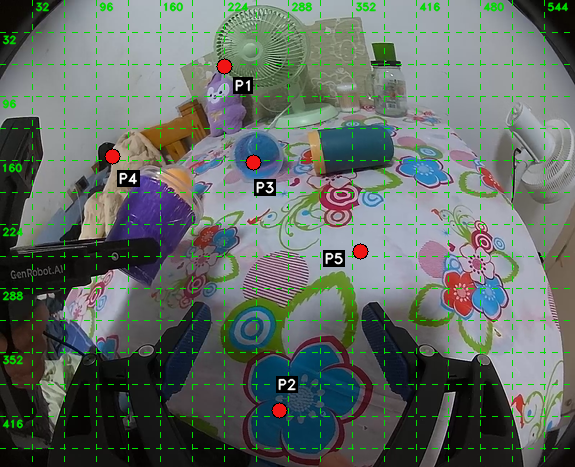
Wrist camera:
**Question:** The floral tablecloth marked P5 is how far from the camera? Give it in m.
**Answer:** 0.187 metres

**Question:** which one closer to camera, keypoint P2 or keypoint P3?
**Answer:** Keypoint P2

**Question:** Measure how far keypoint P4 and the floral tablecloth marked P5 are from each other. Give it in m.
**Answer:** 0.964 metres

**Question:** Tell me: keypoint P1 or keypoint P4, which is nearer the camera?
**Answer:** Keypoint P1

